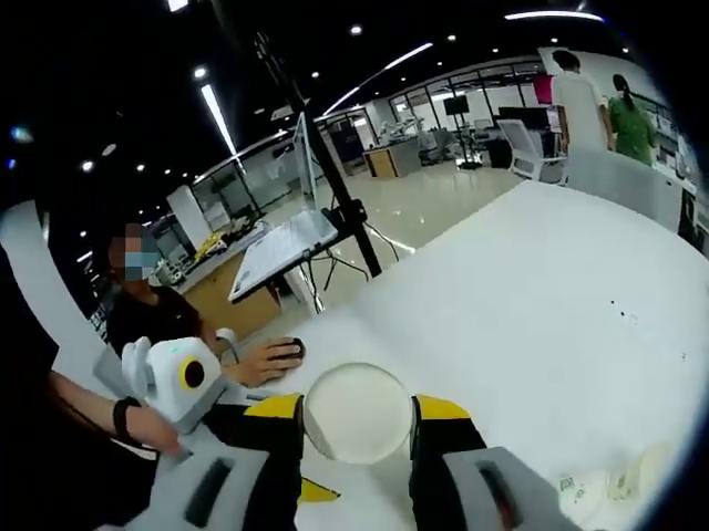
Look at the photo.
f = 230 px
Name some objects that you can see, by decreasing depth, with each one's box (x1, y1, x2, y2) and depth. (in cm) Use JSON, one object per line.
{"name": "wooden cabinet", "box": [364, 149, 399, 178], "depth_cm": 436.0}
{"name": "white office chair", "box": [473, 118, 493, 132], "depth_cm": 335.3}
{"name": "computer monitor", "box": [444, 95, 470, 116], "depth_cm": 264.4}
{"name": "wooden cabinet", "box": [184, 252, 280, 340], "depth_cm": 174.9}
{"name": "white office chair", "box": [497, 119, 566, 186], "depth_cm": 128.1}

